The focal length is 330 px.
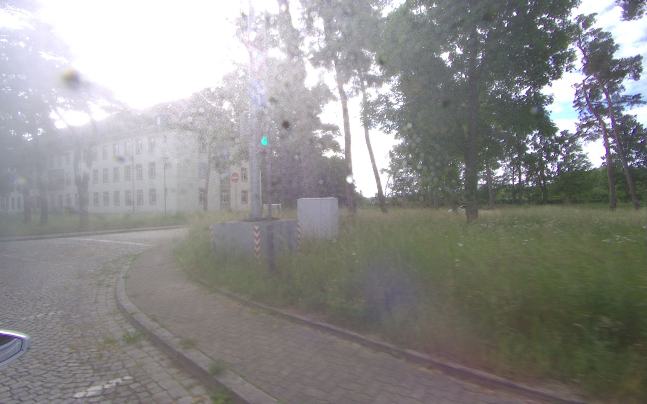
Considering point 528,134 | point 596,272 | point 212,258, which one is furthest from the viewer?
point 528,134

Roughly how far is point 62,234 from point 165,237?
7.81 meters

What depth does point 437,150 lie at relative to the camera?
53.4 feet

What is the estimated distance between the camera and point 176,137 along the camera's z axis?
143 ft

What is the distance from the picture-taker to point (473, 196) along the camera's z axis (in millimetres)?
16273

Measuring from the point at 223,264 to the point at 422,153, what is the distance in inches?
543

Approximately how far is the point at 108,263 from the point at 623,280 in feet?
37.9

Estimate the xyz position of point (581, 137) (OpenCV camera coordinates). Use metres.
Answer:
(34.81, -9.18, 44.67)

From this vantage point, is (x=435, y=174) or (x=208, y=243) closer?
(x=208, y=243)

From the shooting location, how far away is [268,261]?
17.8 feet

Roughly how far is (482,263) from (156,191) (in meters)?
48.7

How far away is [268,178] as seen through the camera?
5515mm

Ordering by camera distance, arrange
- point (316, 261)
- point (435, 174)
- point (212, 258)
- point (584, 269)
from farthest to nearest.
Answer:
point (435, 174), point (212, 258), point (316, 261), point (584, 269)

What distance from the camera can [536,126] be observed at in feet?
49.9

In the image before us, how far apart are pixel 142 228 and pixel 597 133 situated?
5362 centimetres

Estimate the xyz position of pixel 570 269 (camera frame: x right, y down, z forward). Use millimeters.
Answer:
(2289, 552, 3079)

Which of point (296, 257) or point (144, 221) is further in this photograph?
point (144, 221)

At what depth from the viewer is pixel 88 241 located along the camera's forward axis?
15585mm

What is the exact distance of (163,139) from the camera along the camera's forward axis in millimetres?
44800

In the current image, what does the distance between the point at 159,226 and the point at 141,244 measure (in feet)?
41.4

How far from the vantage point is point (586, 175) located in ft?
261

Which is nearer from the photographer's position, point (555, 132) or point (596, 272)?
point (596, 272)

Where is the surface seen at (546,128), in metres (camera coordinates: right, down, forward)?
(10.43, -3.61, 15.52)
